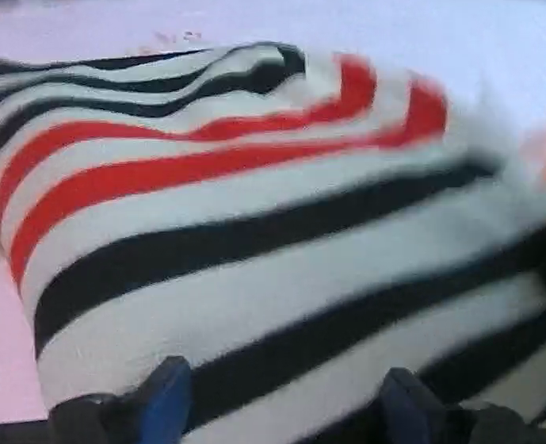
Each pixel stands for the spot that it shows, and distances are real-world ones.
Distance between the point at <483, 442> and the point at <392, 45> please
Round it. 42 centimeters
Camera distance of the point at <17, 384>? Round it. 19 centimeters
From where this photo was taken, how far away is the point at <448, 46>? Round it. 48 centimeters
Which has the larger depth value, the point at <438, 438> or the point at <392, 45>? the point at <392, 45>
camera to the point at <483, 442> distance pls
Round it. 8 centimeters
